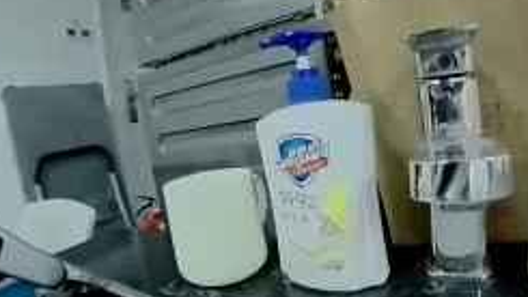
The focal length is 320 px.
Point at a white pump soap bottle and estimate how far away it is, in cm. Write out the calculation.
Location: (320, 194)
Endpoints: (304, 31), (331, 288)
Apparent size = √((331 - 304)² + (288 - 31)²) = 258 px
True size ≈ 19.9 cm
Depth = focal length · true size / apparent size = 320 · 19.9 / 258 = 24.7 cm
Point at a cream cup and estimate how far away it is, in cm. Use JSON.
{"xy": [218, 224], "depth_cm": 27.6}
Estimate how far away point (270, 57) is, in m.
0.618
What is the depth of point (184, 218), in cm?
28.4
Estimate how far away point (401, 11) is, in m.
0.250
